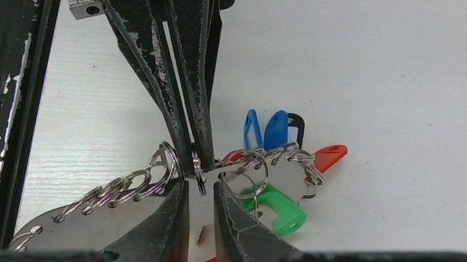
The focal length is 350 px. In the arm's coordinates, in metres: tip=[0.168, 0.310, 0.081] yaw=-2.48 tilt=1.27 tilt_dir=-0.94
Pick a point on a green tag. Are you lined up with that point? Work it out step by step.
Green tag: pixel (291, 217)
Where the gripper would land, going straight down: (199, 196)
Offset right in the picture ≈ 0.051 m
Offset up in the picture ≈ -0.005 m
Picture right, in the arm's axes = (cos(yaw), sin(yaw)) = (cos(-2.48), sin(-2.48)) = (-0.789, -0.614)
Picture up, in the arm's axes = (-sin(yaw), cos(yaw)) = (0.614, -0.789)
Move = offset right · picture right + offset up · picture up = 0.051 · (-0.789, -0.614) + (-0.005) · (0.614, -0.789) = (-0.043, -0.027) m
New position = tip + move = (0.168, 0.310) + (-0.043, -0.027) = (0.125, 0.283) m
Length of the move = √((-0.043)² + (-0.027)²) = 0.051 m
Lined up (within 0.02 m)? 0.051 ≥ 0.02, so no
